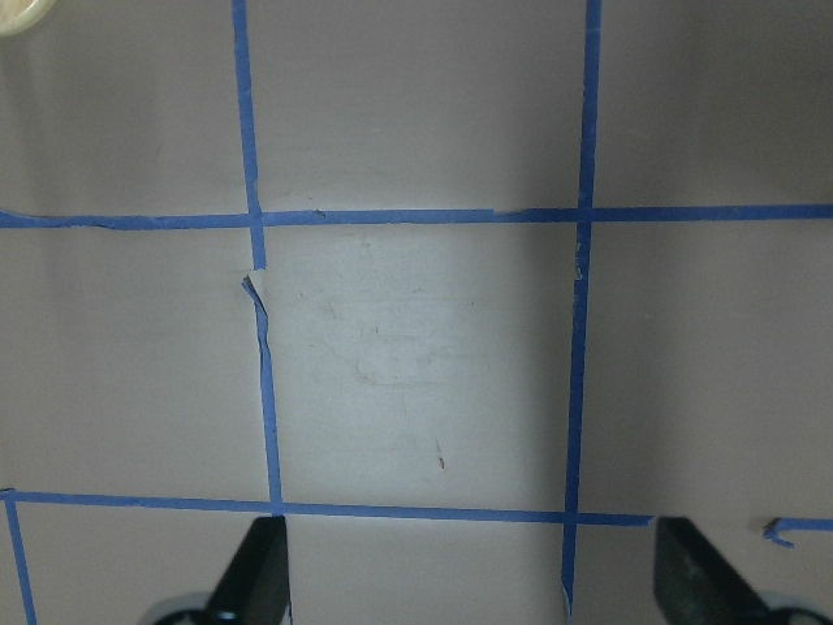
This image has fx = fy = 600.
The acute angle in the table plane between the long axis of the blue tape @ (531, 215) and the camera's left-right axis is 1 deg.
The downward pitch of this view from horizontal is 76 deg.
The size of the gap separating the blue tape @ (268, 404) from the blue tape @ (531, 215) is 2 inches.
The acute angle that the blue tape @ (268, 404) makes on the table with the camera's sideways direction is 86 deg.
